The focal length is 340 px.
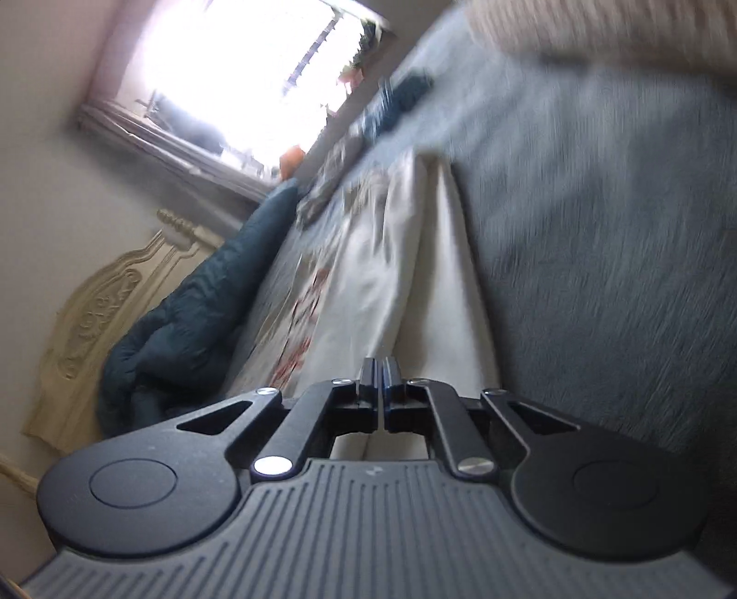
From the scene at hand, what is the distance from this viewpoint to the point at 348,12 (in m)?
2.166

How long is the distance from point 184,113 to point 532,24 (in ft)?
9.301

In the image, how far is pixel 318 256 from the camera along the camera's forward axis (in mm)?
616

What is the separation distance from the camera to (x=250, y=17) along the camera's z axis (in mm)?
2155

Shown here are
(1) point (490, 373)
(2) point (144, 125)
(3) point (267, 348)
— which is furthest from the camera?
(2) point (144, 125)

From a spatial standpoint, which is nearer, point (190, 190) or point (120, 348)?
point (120, 348)

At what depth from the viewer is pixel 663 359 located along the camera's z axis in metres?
0.079

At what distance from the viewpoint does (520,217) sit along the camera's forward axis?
176 millimetres

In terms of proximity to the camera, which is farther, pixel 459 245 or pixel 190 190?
pixel 190 190

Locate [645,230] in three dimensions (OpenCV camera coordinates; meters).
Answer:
(0.103, -0.021, 0.101)

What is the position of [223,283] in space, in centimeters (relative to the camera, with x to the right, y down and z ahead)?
(-55.6, -1.2, 117.6)

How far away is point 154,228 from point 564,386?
91.80 inches

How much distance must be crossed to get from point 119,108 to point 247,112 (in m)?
1.217

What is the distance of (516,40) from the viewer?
0.210 meters

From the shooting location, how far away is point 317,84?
2.583 metres

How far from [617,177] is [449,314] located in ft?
0.361

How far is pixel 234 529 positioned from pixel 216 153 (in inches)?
110.57

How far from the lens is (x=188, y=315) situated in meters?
1.045

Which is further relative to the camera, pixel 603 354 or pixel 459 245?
pixel 459 245

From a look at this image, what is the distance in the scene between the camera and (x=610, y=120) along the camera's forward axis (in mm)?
135

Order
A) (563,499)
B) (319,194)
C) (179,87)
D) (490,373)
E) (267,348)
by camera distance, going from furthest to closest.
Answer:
(179,87)
(319,194)
(267,348)
(490,373)
(563,499)

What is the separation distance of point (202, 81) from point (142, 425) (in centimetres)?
297.7

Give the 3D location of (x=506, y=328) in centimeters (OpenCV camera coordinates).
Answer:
(6.0, 1.9, 14.8)
